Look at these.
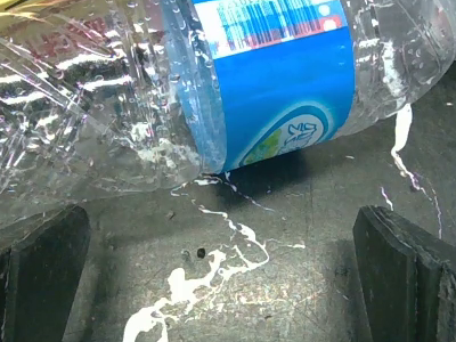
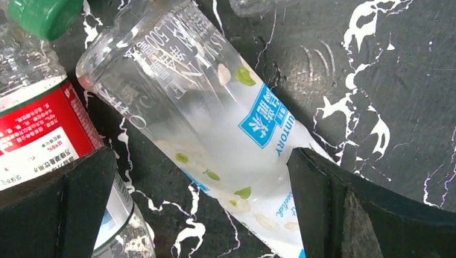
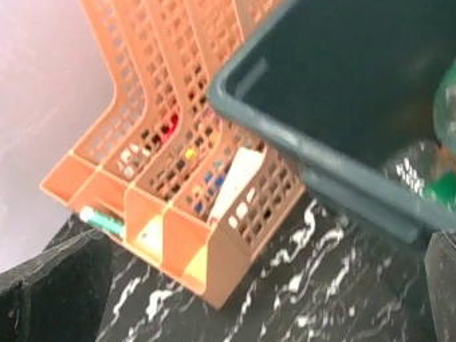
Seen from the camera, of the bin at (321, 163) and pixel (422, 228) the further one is the bin at (321, 163).
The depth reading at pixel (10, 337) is 100 mm.
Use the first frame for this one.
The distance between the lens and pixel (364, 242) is 140 mm.
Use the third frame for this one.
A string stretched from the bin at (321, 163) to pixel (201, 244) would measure 428 mm.
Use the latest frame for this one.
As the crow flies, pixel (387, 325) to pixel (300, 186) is 217 mm.
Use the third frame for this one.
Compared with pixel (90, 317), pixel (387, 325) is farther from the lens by 431 mm.
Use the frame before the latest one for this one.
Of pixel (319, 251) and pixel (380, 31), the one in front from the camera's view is pixel (319, 251).
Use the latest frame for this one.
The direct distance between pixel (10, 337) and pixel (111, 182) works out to 708 mm.
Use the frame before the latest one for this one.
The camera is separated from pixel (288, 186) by 175 mm.
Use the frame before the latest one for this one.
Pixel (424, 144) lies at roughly 216 mm from the camera.
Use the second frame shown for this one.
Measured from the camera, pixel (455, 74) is 194 mm away.
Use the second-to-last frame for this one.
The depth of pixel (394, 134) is 212 mm.
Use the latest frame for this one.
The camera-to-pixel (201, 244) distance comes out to 688 mm.
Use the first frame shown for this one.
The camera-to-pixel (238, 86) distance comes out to 127 mm.
